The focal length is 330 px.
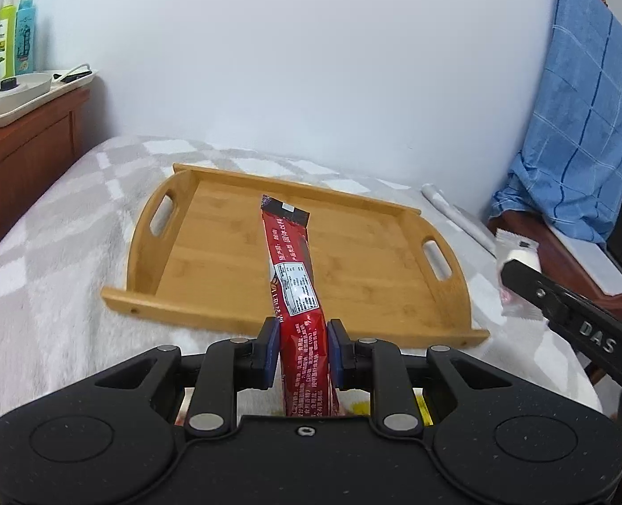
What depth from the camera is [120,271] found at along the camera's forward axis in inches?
11.43

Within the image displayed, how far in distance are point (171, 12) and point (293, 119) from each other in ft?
1.091

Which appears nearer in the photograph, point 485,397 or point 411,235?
point 485,397

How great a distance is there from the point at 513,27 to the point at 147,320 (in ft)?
2.692

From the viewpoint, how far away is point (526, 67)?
0.543 metres

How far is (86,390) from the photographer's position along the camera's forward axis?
0.061 meters

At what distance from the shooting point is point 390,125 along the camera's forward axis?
643 millimetres

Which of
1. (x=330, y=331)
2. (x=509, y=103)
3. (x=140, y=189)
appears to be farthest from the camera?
(x=509, y=103)

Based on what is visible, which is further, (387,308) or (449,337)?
(387,308)

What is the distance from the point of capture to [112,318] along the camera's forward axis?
25.1cm

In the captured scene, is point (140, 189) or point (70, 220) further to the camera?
point (140, 189)

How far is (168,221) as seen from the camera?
348 millimetres

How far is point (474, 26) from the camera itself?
1.632 ft

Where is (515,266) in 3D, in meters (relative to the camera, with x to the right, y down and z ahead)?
(0.125, 0.009, 0.175)

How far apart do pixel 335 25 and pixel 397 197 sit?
13.93 inches

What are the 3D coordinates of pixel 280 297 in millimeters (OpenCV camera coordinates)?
(-14, 21, 152)

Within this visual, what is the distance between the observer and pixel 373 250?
1.367 feet

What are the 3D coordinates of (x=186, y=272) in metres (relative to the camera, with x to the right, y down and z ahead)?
(-0.120, 0.019, 0.306)

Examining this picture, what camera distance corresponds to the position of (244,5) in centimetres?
47.1

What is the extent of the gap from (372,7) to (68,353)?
68.1cm

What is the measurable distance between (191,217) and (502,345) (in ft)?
1.337

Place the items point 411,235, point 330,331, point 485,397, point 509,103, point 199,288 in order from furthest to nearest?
point 509,103 > point 411,235 > point 199,288 > point 330,331 > point 485,397

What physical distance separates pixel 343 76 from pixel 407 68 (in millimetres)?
133
